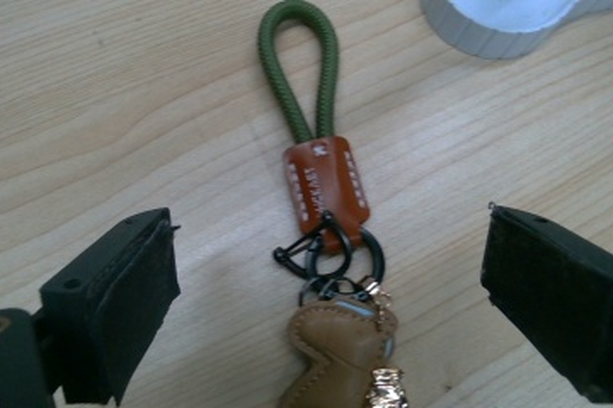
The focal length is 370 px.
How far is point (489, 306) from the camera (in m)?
0.13
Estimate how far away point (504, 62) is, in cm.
15.6
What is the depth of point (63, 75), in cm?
14.7
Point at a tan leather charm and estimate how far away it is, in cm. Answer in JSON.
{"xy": [338, 335], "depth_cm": 11.4}
